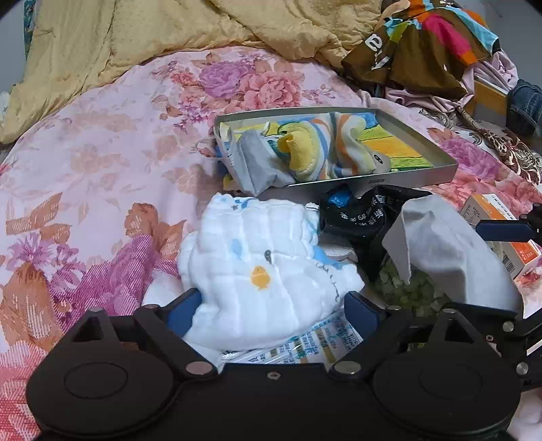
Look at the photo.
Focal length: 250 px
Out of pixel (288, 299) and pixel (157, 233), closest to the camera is pixel (288, 299).
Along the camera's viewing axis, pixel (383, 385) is 5 centimetres out.
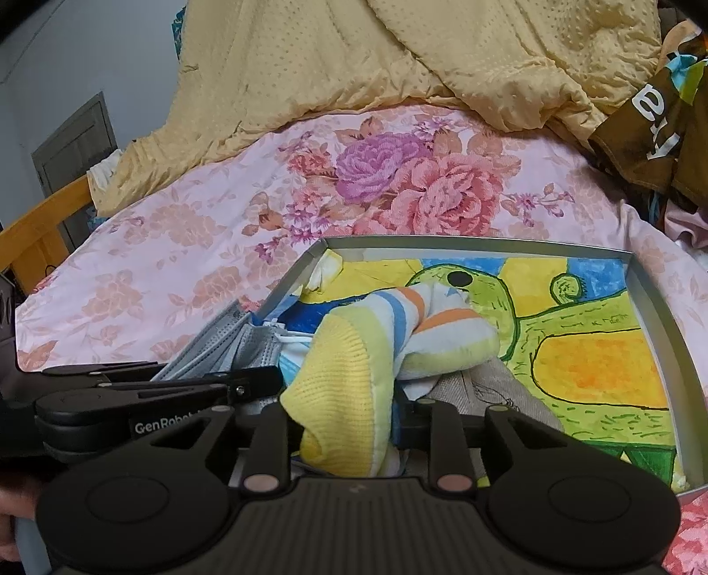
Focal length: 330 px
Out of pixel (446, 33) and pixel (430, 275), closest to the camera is pixel (430, 275).
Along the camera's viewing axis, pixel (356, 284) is 34 centimetres out.
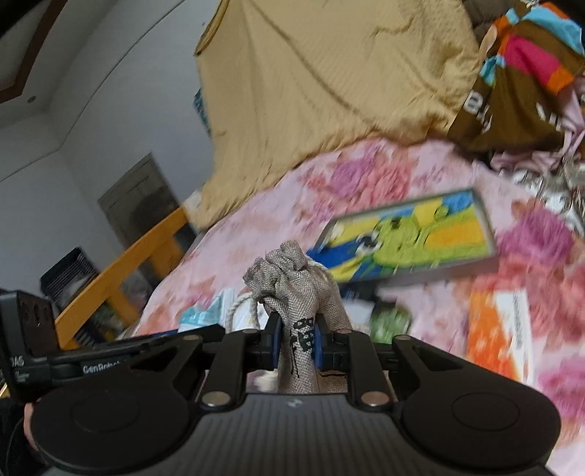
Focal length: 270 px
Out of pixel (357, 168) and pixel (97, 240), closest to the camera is pixel (357, 168).
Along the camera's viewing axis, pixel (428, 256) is 43 centimetres out.
